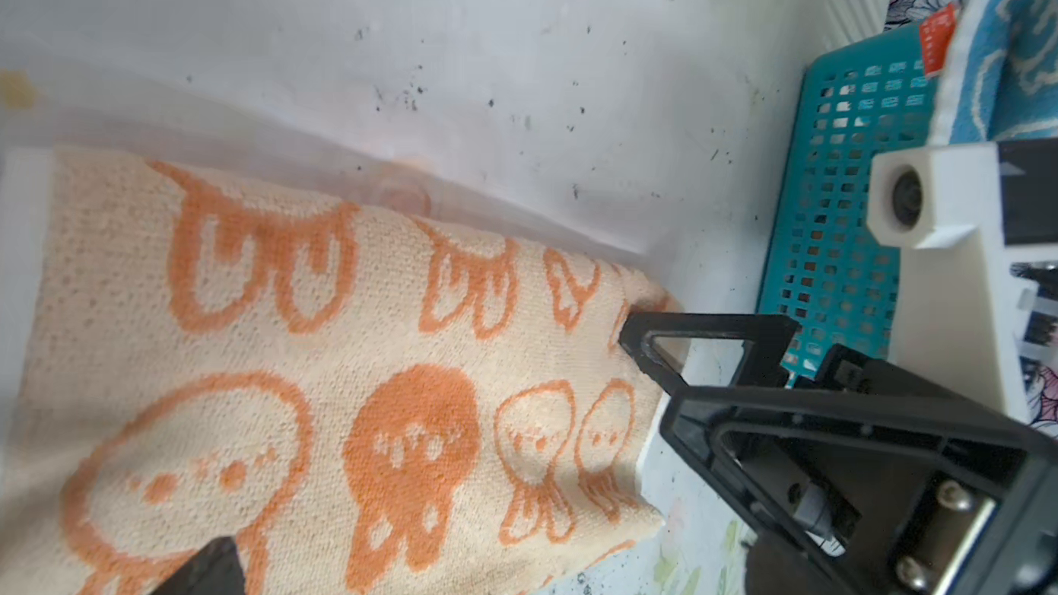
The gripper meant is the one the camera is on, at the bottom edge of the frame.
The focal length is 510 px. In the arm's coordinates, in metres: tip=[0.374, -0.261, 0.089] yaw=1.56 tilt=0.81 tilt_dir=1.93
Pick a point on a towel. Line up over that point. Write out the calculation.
Towel: at (330, 380)
Where the gripper would land: (331, 446)
Error right in the image ≈ 0.000 m
Error up in the image ≈ 0.017 m
Image right, in the arm's axes = (cos(yaw), sin(yaw)) = (cos(1.56), sin(1.56)) = (0.011, 1.000)
Image up, in the arm's axes = (-sin(yaw), cos(yaw)) = (-1.000, 0.011)
Move = error right · image right + error up · image up = 0.000 · (0.011, 1.000) + 0.017 · (-1.000, 0.011) = (-0.017, 0.000) m
Goal = tip + move = (0.374, -0.261) + (-0.017, 0.000) = (0.357, -0.261) m
Distance to move = √((-0.017)² + 0.000²) = 0.017 m
Lined up already (within 0.02 m)? 0.017 < 0.02, so yes
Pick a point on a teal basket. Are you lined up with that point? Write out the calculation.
Teal basket: at (832, 272)
Where the gripper would land: (331, 446)
Error right in the image ≈ 0.354 m
Error up in the image ≈ 0.000 m
Image right, in the arm's axes = (cos(yaw), sin(yaw)) = (cos(1.56), sin(1.56)) = (0.011, 1.000)
Image up, in the arm's axes = (-sin(yaw), cos(yaw)) = (-1.000, 0.011)
Move = error right · image right + error up · image up = 0.354 · (0.011, 1.000) + 0.000 · (-1.000, 0.011) = (0.004, 0.354) m
Goal = tip + move = (0.374, -0.261) + (0.004, 0.354) = (0.378, 0.093) m
Distance to move = √(0.004² + 0.354²) = 0.354 m
Lined up (within 0.02 m)? 0.354 ≥ 0.02, so no
